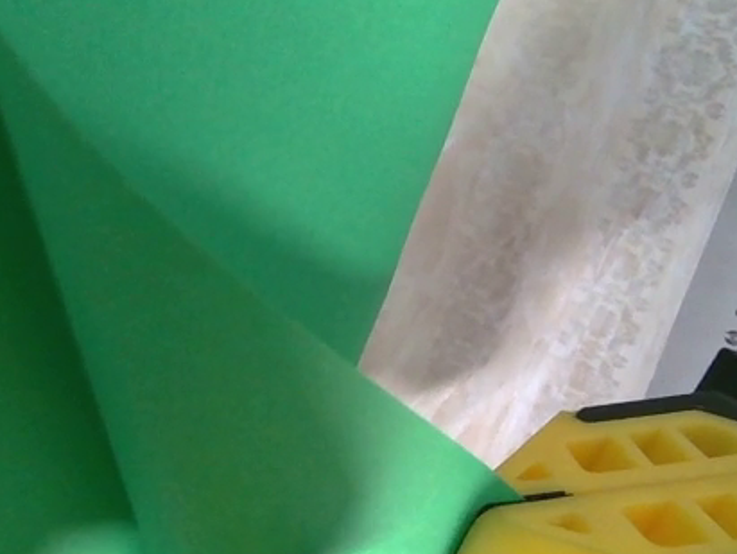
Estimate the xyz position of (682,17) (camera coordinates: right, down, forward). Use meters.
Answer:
(0.107, -0.088, 0.248)

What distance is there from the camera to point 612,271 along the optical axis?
303mm

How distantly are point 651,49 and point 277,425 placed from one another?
199 millimetres

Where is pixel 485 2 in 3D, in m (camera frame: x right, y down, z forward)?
(0.020, -0.048, 0.129)

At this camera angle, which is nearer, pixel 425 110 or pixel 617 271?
pixel 425 110

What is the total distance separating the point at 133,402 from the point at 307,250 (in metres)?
0.039

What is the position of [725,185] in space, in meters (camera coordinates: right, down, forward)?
(0.255, -0.065, 0.512)

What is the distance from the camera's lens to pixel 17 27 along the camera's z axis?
6.2 centimetres

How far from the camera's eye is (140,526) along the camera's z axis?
0.088 m

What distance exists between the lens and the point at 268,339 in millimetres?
79

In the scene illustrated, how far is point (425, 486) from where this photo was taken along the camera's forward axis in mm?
98

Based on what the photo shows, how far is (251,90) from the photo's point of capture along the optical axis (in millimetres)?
87

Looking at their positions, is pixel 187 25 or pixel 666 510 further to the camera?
pixel 666 510

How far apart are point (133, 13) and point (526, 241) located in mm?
142

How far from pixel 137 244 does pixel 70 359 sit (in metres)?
0.015

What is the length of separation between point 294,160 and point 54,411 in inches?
1.76

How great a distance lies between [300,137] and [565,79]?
10.3 cm

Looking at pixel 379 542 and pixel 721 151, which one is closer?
pixel 379 542

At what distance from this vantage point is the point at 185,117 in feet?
0.261

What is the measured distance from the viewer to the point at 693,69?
0.291 metres

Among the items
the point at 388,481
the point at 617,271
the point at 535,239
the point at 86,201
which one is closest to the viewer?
the point at 86,201

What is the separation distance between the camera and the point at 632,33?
0.685 ft

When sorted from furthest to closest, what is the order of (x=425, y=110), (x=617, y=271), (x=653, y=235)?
(x=653, y=235) > (x=617, y=271) > (x=425, y=110)
